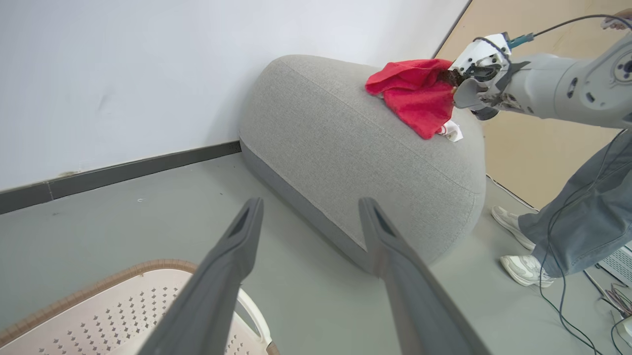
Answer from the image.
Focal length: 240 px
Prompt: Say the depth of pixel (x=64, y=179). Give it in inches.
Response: about 16.3 in

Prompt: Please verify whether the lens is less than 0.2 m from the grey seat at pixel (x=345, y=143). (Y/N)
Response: N

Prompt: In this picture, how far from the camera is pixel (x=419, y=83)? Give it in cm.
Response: about 42.6 cm

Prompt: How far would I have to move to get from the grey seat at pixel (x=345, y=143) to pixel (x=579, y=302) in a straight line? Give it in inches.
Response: about 48.6 in

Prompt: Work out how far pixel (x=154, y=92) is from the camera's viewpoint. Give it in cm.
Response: about 44.3 cm

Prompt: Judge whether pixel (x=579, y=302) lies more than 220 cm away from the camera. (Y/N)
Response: N

